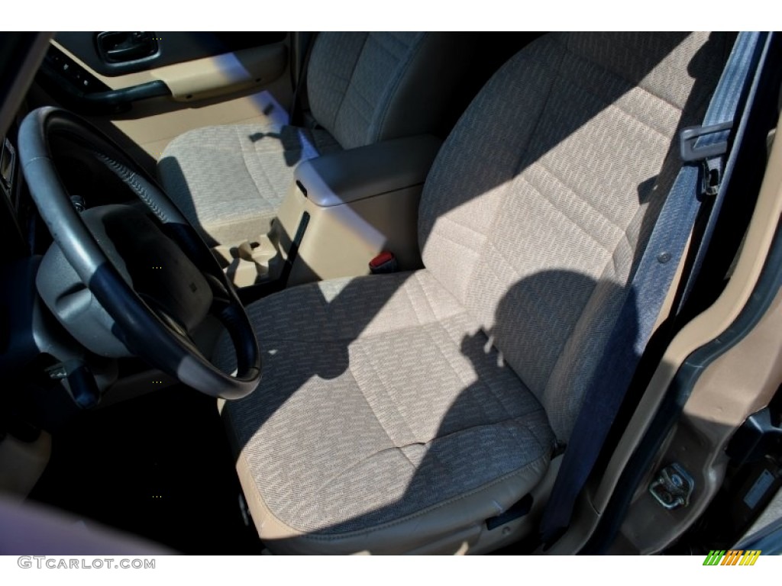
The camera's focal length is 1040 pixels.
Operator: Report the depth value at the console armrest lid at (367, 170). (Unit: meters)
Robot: 1.640 meters
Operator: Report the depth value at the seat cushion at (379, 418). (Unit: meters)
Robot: 1.424 meters
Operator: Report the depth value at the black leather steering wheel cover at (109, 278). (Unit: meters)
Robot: 1.118 meters
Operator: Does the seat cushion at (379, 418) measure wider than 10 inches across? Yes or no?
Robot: Yes
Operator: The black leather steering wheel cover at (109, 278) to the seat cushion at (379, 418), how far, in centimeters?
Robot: 45.9 centimeters
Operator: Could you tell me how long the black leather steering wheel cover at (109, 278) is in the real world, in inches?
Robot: 15.3 inches
